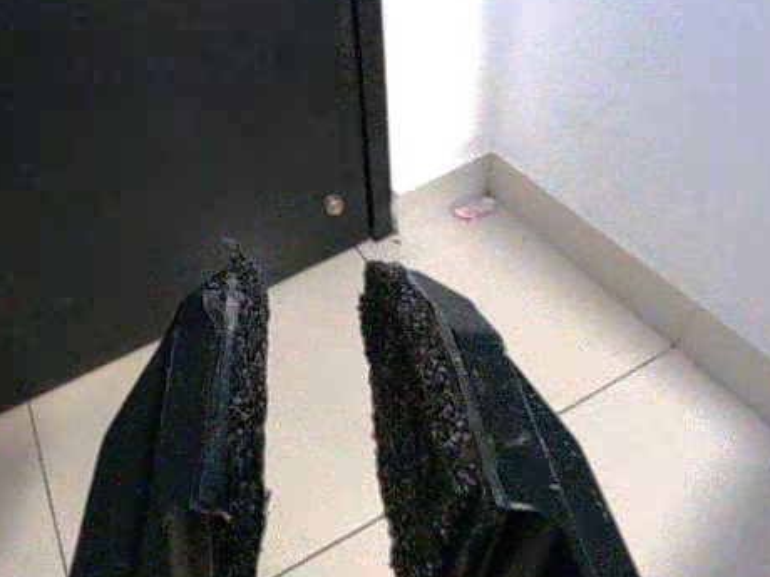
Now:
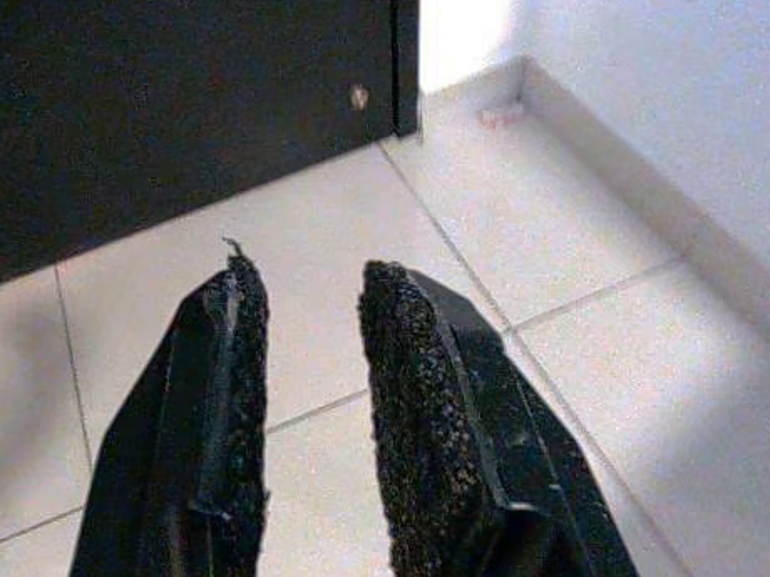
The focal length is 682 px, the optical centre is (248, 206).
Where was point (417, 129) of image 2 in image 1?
[393, 230]
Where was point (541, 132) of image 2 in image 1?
[514, 225]
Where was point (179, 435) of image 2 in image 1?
on the gripper
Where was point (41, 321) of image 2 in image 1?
[15, 468]
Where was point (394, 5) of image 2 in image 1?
[362, 114]
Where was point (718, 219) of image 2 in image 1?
[705, 307]
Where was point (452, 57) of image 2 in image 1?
[422, 160]
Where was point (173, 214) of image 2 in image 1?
[150, 338]
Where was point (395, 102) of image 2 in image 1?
[370, 205]
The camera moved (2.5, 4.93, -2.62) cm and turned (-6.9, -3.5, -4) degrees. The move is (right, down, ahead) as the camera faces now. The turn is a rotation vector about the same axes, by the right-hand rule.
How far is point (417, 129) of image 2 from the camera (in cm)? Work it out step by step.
In image 1: (393, 230)
Lens distortion: small
With the camera's turn undone = (393, 230) rotated by (6.9, 3.5, 4) degrees = (438, 159)
Shift in y = 159 - 129 = 30 px
Pixels from centre = 159 - 206 = -47 px
Depth = (focal length * move down - pixels from centre * move ahead) / shift = (682 * 4.93 - (-47) * (-2.62)) / 30 = (3362.26 - 123.14) / 30 = 3239.12 / 30 = 108.0 cm
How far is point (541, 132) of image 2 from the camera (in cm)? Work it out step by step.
In image 1: (514, 225)
Lens distortion: small
With the camera's turn undone = (514, 225) rotated by (6.9, 3.5, 4) degrees = (565, 163)
Shift in y = 163 - 132 = 31 px
Pixels from centre = 163 - 206 = -43 px
Depth = (focal length * move down - pixels from centre * move ahead) / shift = (682 * 4.93 - (-43) * (-2.62)) / 31 = (3362.26 - 112.66) / 31 = 3249.6 / 31 = 104.8 cm
